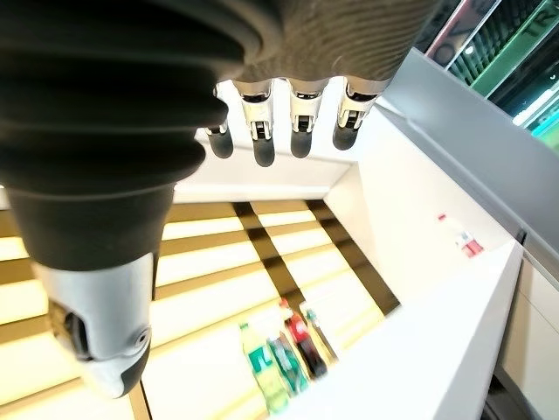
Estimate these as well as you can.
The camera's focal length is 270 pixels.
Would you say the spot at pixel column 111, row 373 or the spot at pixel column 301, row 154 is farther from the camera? The spot at pixel column 301, row 154.
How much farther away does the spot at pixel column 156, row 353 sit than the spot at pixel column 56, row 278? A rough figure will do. 63 cm.
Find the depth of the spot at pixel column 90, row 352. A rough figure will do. 7 cm.
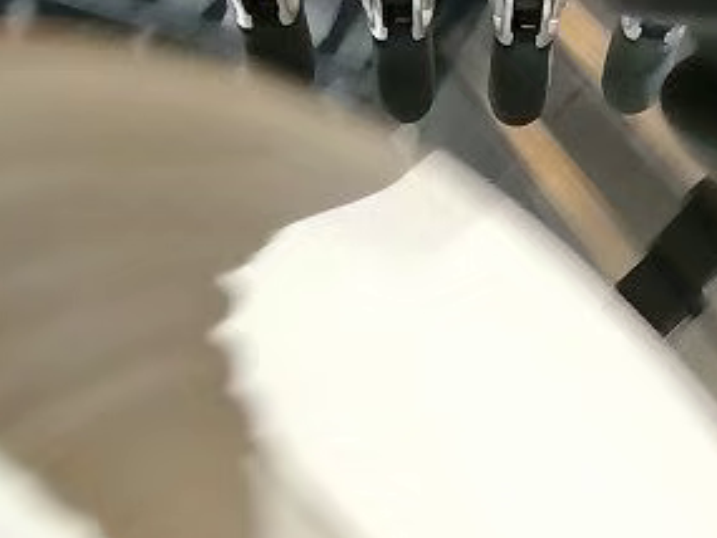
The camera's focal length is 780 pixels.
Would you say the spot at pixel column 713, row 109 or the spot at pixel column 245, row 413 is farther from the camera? The spot at pixel column 245, row 413.
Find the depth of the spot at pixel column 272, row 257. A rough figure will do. 18 cm.
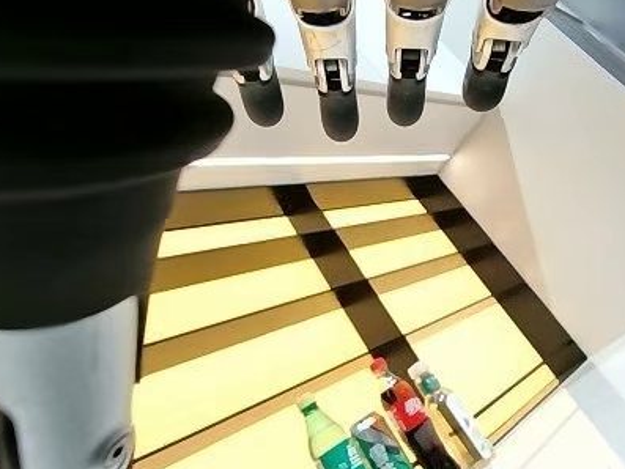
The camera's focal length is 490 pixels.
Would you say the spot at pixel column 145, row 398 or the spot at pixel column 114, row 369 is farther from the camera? The spot at pixel column 145, row 398.
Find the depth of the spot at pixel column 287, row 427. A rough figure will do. 75 cm.
